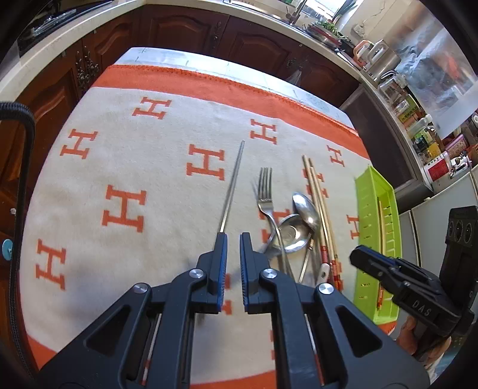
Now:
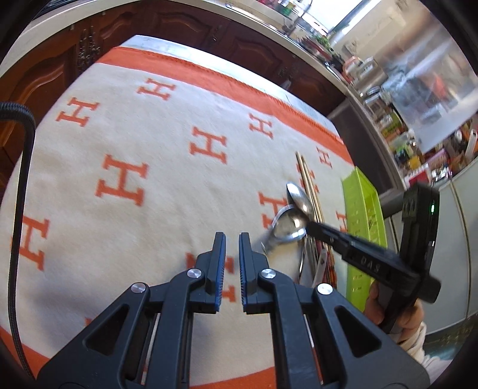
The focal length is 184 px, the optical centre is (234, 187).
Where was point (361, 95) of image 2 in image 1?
[374, 79]
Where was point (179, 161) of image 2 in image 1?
[176, 184]
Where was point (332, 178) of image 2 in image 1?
[344, 178]
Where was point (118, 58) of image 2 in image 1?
[113, 78]
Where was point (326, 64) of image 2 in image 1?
[335, 50]
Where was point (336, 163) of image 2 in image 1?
[349, 159]
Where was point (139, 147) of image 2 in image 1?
[138, 174]
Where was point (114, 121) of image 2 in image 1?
[112, 149]
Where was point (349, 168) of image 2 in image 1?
[364, 163]
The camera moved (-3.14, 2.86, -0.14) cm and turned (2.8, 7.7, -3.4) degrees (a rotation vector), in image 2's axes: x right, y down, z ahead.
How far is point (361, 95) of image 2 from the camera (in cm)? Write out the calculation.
Same point in image 1: (374, 79)
Lens distortion: too large to triangulate
Depth: about 84.4 cm
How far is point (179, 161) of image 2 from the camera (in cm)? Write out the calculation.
Same point in image 1: (176, 184)
Lens distortion: small
Corrected for the turn = (176, 184) rotated by (-2.8, -7.7, 3.4) degrees = (147, 189)
Parallax in x = 147 - 179 = -32 px
Pixels from centre = 147 - 234 = -87 px
Depth = (focal length * move right - pixels from centre * move ahead) / parallax = (184 * (-3.14) - (-87) * (-0.14)) / (-32) = (-577.76 - 12.18) / (-32) = -589.94 / (-32) = 18.4 cm
